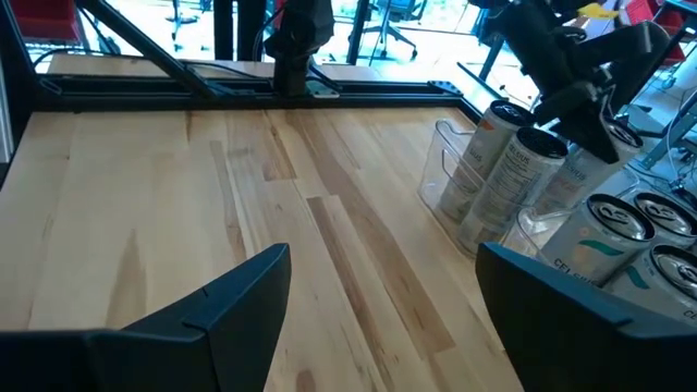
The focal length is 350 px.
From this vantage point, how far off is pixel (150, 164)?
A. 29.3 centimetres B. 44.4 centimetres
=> B
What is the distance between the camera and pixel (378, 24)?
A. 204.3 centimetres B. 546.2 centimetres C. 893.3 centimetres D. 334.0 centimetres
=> D
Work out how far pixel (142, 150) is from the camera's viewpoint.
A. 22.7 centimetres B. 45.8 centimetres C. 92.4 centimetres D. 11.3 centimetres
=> B
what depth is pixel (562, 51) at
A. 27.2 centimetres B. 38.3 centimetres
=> B
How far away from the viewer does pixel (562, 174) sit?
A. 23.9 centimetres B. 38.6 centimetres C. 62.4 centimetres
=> B
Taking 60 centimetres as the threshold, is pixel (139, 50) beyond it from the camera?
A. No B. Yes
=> A
